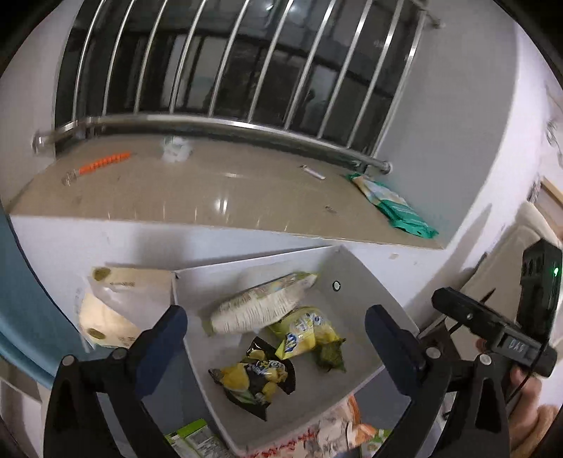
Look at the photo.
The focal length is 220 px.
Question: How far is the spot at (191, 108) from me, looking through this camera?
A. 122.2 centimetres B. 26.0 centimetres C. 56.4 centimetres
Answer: C.

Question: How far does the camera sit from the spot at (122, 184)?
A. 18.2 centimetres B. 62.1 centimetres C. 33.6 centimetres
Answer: C.

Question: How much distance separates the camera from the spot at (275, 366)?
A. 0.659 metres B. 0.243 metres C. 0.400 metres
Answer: B.

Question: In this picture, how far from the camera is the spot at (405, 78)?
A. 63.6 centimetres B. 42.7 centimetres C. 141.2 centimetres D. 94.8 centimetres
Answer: A.

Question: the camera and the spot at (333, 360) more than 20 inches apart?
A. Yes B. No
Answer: B.

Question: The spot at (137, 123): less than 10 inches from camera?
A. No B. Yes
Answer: A.

